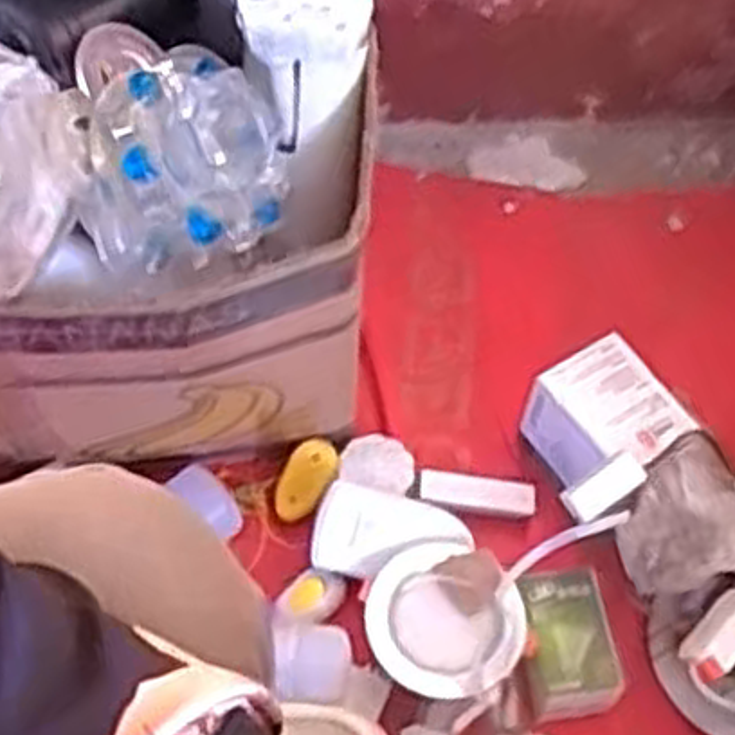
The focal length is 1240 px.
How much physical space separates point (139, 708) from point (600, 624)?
56.6 centimetres

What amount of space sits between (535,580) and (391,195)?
1.173 feet

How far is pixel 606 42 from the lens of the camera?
0.990 meters

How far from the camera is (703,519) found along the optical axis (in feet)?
2.613

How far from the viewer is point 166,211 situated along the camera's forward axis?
2.155 feet

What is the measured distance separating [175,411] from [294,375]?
3.10 inches

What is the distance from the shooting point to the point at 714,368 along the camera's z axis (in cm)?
103.0

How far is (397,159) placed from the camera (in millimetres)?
1098

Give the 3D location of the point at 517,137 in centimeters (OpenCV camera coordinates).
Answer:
(13.2, -20.3, 107.7)

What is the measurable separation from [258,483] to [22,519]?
486 mm

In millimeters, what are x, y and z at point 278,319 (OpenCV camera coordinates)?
(-52, -29, 718)

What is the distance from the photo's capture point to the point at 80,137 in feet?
2.114

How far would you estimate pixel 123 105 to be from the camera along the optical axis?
25.91 inches

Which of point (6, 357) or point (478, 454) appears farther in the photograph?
point (478, 454)

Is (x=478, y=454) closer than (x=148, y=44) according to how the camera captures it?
No

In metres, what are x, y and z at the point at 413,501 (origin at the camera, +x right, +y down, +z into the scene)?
(0.031, 0.091, 0.858)

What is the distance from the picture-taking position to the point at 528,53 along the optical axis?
998 mm

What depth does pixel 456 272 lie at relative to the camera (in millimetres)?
1024

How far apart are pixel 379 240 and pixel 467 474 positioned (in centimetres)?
21.8

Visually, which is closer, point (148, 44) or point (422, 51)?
point (148, 44)

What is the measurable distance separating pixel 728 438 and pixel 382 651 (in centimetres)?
37.0
